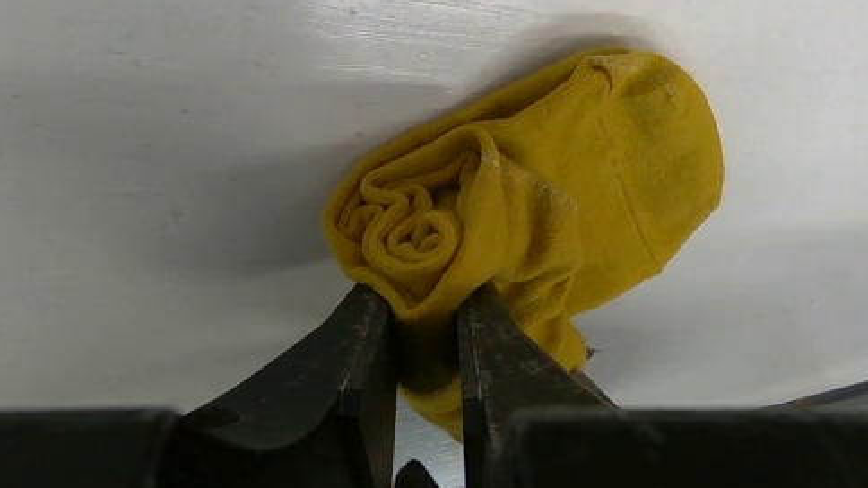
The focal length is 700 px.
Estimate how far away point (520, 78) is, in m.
0.144
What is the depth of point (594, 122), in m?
0.146
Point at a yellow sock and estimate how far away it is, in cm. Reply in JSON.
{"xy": [596, 178], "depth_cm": 15.6}
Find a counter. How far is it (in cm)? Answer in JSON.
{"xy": [149, 34], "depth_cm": 10.7}
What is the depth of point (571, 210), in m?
0.144
